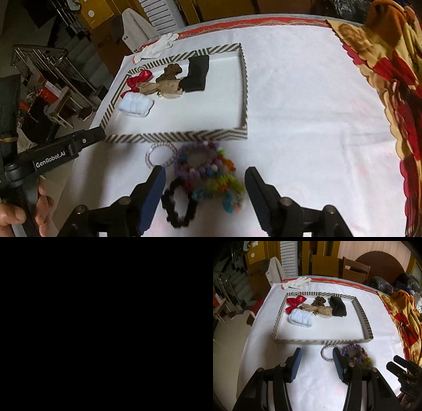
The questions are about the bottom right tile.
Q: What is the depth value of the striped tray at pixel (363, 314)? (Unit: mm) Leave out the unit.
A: 294
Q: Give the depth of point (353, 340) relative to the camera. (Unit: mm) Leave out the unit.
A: 221
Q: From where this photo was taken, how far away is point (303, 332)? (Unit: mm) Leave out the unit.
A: 263
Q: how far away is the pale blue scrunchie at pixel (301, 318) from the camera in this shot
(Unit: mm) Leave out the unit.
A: 251
